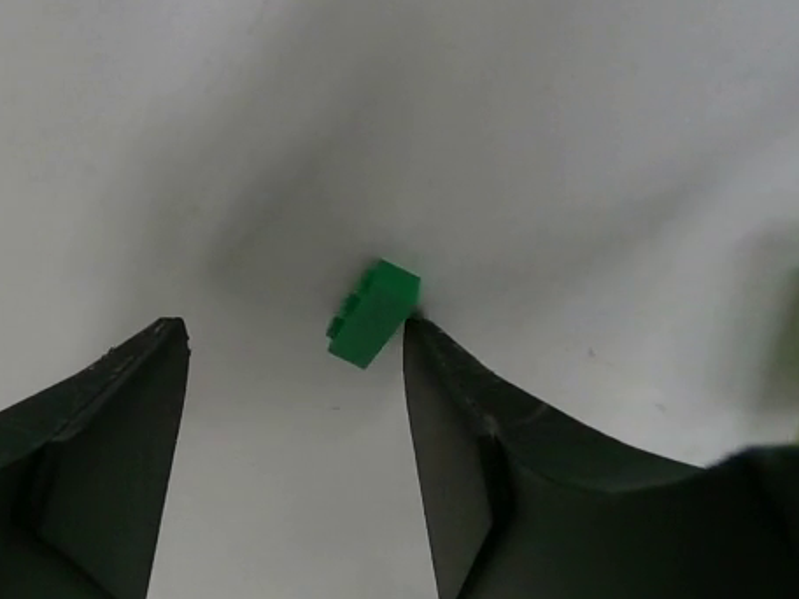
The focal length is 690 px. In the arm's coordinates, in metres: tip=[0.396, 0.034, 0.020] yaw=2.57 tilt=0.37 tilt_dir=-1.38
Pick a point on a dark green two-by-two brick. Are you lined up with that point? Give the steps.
Dark green two-by-two brick: pixel (384, 300)
Spot straight below the gripper: (296, 317)
Error right in the picture ≈ 0.019 m
Error up in the picture ≈ 0.012 m
Picture right, in the arm's axes = (cos(yaw), sin(yaw)) = (cos(2.57), sin(2.57)) = (-0.841, 0.541)
Picture up, in the arm's axes = (-sin(yaw), cos(yaw)) = (-0.541, -0.841)
Move = error right × picture right + error up × picture up = 0.019 × (-0.841, 0.541) + 0.012 × (-0.541, -0.841) = (-0.022, 0.000) m
Goal = tip + move = (0.396, 0.034) + (-0.022, 0.000) = (0.374, 0.034) m
Distance to move = √((-0.022)² + 0.000²) = 0.022 m
Lined up (within 0.02 m)? 0.022 ≥ 0.02, so no
